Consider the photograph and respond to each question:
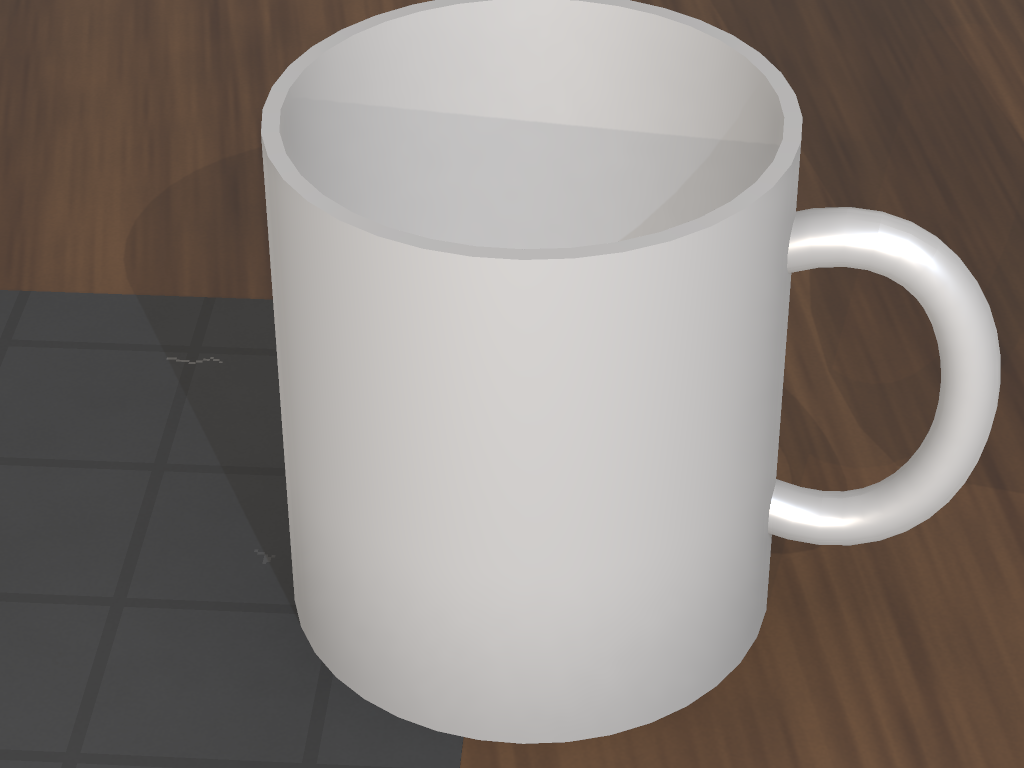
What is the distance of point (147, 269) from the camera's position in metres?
0.554

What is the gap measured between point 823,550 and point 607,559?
0.259 feet

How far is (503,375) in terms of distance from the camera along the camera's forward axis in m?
0.384

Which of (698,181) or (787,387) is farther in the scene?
(787,387)

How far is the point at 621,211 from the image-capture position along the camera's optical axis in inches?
18.23

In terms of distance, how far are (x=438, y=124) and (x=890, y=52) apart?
0.218 m

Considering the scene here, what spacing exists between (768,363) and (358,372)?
2.73 inches

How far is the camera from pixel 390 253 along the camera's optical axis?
0.378 meters

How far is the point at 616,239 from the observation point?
467 millimetres

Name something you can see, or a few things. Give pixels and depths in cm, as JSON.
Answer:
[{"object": "mug", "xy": [562, 397], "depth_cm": 38.7}]

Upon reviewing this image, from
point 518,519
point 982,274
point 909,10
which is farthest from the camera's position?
point 909,10

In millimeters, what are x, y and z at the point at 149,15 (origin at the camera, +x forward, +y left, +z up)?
(655, 96, 98)

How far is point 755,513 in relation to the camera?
0.429 meters

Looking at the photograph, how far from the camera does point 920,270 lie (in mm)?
404

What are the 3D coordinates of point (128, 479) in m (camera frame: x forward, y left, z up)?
(0.491, 0.076, -0.019)

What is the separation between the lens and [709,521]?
41.6 cm

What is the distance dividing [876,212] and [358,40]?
0.315 feet

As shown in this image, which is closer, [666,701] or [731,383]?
[731,383]
